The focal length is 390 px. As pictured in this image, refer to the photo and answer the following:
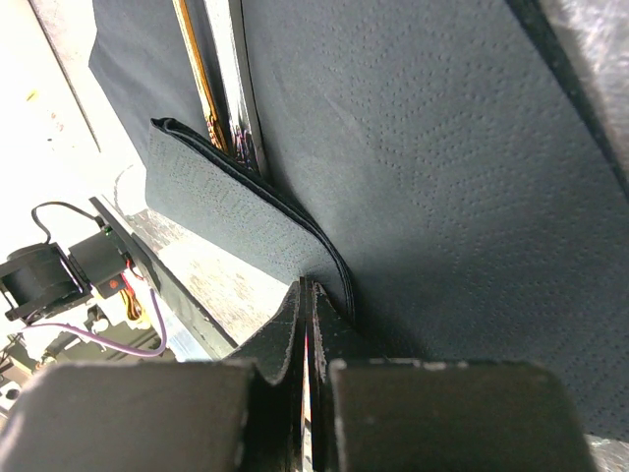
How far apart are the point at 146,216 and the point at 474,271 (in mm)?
316

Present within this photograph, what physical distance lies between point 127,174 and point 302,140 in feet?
0.831

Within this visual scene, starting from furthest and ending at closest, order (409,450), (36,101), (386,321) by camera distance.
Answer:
(36,101) → (386,321) → (409,450)

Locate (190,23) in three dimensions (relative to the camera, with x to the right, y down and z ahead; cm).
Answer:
(-3.7, -6.4, 11.4)

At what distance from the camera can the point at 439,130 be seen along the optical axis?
7.3cm

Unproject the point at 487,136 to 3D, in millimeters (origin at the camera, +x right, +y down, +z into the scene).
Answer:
(31, -18, 67)

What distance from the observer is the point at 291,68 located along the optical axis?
0.096m

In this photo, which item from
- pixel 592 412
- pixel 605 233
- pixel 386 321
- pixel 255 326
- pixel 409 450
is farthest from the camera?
pixel 255 326

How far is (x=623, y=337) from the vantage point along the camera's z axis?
0.067m

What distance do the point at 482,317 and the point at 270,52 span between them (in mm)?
84

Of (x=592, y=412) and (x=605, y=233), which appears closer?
(x=605, y=233)

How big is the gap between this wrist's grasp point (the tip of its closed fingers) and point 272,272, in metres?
0.019

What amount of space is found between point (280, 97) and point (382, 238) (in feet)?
0.156

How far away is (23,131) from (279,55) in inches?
29.81

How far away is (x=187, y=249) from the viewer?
0.942ft

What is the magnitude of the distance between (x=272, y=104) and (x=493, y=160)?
2.57 inches

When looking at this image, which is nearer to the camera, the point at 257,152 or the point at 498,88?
the point at 498,88

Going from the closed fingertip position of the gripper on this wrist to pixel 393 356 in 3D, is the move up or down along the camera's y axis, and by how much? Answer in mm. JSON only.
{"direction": "down", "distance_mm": 20}

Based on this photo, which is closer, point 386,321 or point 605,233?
point 605,233

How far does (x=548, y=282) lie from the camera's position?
7.2 cm

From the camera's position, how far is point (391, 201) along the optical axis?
0.305 ft

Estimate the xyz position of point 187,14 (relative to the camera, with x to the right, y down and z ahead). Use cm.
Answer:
(-3.7, -6.6, 11.2)

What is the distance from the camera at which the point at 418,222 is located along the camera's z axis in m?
0.090

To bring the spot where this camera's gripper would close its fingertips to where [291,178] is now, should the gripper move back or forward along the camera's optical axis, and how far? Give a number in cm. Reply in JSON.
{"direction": "back", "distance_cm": 2.7}

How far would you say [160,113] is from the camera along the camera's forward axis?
0.180 m

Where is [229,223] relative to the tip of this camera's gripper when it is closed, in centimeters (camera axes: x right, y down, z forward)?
(-3.1, -2.6, 0.1)

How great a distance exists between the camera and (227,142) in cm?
13.8
